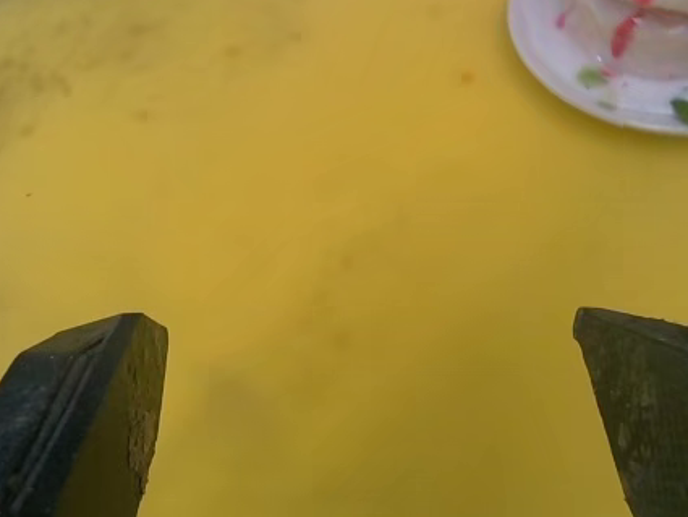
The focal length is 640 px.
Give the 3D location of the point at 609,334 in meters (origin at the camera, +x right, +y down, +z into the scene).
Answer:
(0.038, 0.011, 0.093)

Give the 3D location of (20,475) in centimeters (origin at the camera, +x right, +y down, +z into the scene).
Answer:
(-3.0, 2.0, 5.8)

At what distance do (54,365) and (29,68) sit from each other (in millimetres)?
288

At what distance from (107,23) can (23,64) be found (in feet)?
0.151

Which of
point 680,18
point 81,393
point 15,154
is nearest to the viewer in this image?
point 81,393

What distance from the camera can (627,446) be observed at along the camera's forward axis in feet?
0.286

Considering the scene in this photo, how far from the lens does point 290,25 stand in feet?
0.982

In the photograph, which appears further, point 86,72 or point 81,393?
point 86,72

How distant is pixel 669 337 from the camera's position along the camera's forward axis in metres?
0.080

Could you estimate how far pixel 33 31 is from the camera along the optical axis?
1.065 feet

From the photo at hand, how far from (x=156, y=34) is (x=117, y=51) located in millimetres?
20

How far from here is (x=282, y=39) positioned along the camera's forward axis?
295 mm

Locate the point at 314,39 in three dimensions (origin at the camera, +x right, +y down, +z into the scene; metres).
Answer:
(-0.013, -0.097, 0.292)

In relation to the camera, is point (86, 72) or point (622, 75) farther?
point (86, 72)

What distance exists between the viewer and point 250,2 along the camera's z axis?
312 millimetres

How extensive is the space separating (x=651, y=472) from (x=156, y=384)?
68 mm

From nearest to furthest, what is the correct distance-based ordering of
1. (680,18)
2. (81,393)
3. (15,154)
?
(81,393) < (680,18) < (15,154)

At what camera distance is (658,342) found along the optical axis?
81 mm

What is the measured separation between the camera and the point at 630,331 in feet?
0.285

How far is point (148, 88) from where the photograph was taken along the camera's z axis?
0.293 meters

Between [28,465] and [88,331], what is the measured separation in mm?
27
